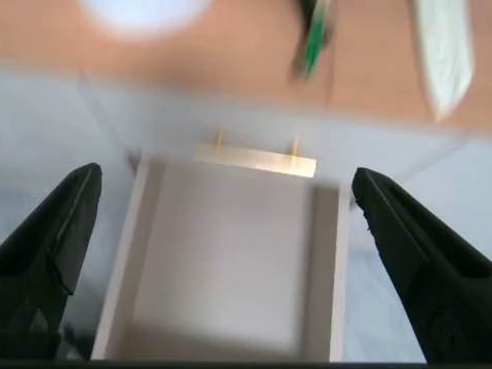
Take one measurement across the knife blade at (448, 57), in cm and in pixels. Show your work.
Real span ≈ 5.2 cm
Edge pixels: (421, 61), (472, 55)
Span in pixels = √((472 - 421)² + (61 - 55)²) = 51 px
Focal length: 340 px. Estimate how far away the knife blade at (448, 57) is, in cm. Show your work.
Depth = focal length × real span / span in pixels = 340 × 5.2 / 51 = 34.7 cm
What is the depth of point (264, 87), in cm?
30.9
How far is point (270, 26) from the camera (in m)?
0.333
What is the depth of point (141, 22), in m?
0.327
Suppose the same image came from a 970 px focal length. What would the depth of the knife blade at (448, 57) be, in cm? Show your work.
Depth = focal length × real span / span in pixels = 970 × 5.2 / 51 = 98.9 cm
